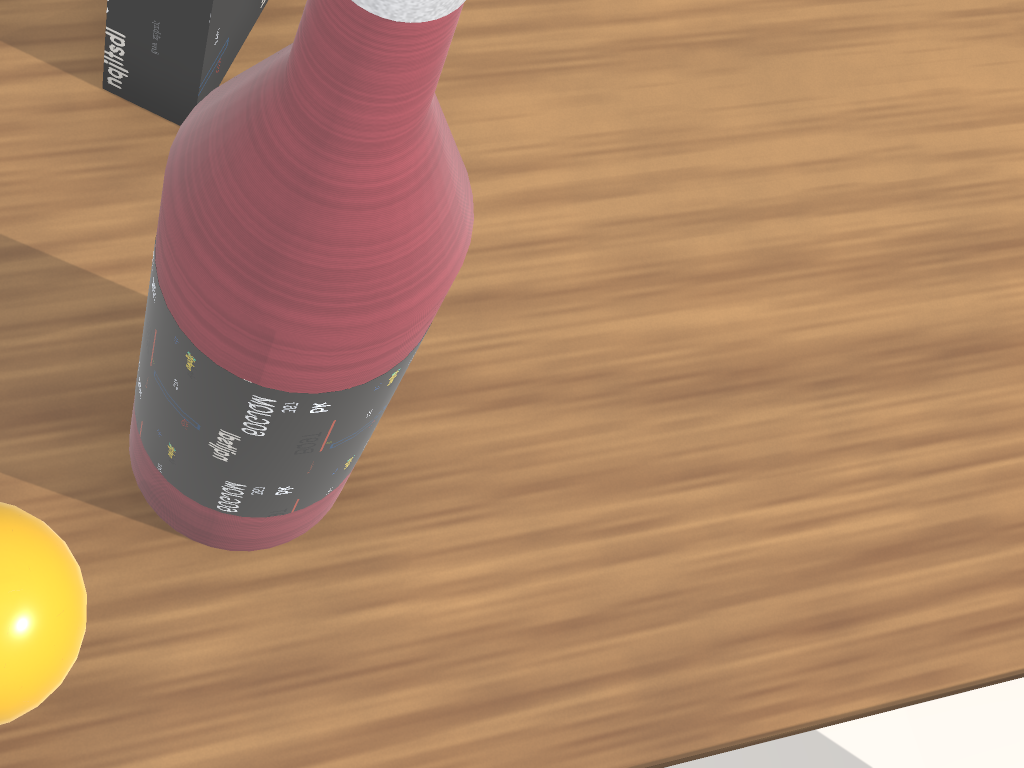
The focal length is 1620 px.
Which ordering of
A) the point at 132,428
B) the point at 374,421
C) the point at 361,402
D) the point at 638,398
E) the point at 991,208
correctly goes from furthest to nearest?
the point at 991,208 → the point at 638,398 → the point at 132,428 → the point at 374,421 → the point at 361,402

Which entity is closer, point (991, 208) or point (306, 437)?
point (306, 437)

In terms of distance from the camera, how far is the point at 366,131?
13.28 inches

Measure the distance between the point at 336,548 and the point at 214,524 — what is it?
1.99 inches

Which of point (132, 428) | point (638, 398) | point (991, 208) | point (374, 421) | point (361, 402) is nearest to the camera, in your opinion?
point (361, 402)

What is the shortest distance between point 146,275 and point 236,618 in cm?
12.8

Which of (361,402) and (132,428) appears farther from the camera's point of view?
(132,428)

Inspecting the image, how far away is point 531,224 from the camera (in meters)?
0.625

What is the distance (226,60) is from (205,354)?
22.2 centimetres

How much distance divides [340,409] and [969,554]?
29.7 cm

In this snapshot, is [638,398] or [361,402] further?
[638,398]

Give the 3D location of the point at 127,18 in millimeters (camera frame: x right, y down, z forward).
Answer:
(-131, -124, 552)

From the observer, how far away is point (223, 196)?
0.365 meters

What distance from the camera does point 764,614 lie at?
590 millimetres

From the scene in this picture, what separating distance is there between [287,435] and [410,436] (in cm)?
13.9

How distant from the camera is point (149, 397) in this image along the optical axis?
476mm

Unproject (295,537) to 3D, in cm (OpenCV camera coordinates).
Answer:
(-7.4, 5.2, 55.4)

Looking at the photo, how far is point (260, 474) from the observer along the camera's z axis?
47.3 cm

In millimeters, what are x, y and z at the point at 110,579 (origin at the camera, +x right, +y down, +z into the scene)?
(-132, 64, 534)

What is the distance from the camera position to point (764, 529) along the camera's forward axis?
1.977 feet

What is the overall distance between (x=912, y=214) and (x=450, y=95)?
19.9 centimetres

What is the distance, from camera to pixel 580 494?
0.589 m

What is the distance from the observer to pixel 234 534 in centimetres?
53.0
